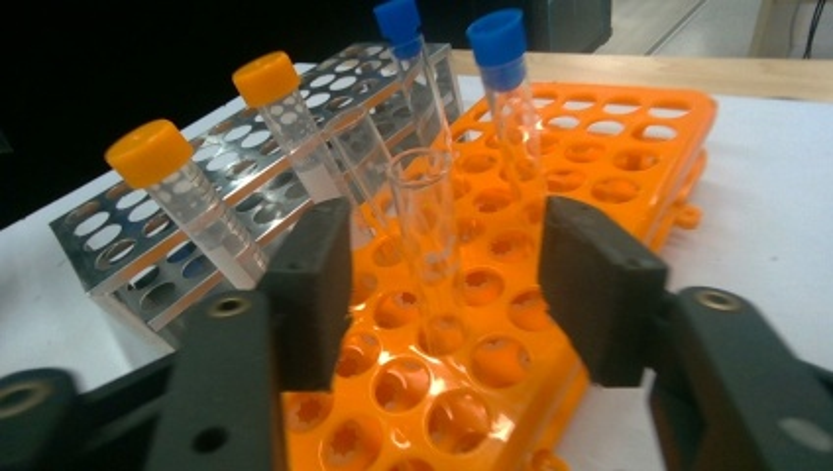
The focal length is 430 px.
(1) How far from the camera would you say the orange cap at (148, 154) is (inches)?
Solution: 4.7
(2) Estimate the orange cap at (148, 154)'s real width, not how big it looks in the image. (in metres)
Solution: 0.020
